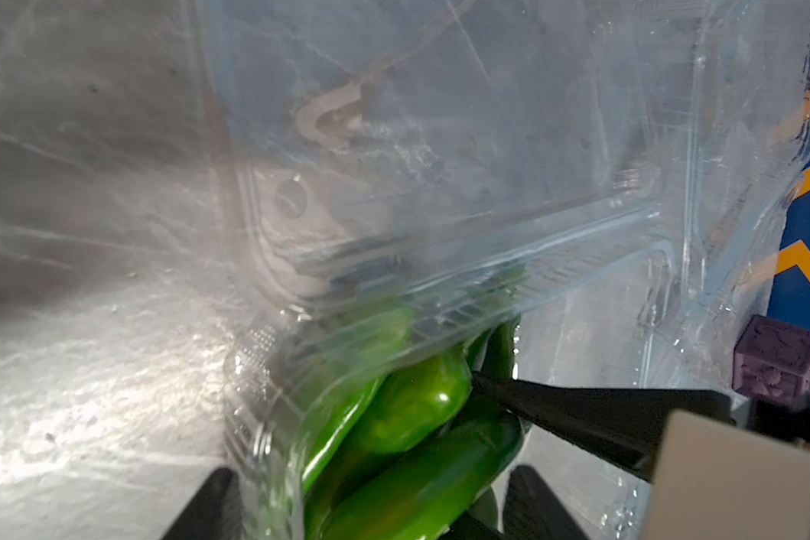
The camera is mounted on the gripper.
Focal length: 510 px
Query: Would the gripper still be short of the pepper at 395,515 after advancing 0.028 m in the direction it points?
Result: Yes
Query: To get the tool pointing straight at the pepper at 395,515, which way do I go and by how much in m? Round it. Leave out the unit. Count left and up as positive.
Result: [-0.01, -0.07]
